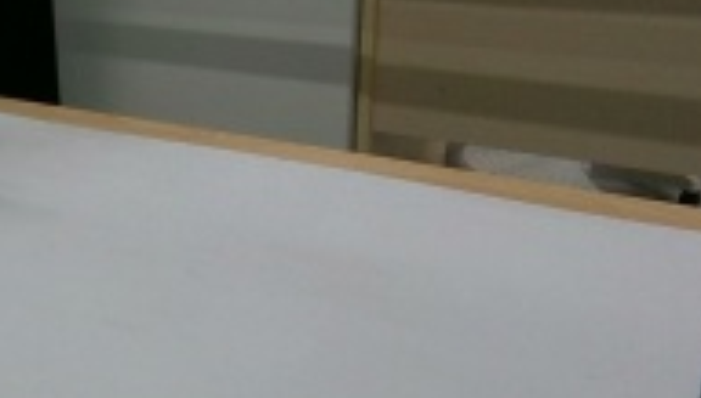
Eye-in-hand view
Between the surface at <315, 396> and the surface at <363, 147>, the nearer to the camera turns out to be the surface at <315, 396>.
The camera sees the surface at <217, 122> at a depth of 173 centimeters.
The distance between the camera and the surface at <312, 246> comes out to 39 centimeters.
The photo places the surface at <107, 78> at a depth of 181 centimeters.
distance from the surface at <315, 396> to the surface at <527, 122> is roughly 132 centimeters
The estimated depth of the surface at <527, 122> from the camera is 153 centimeters.
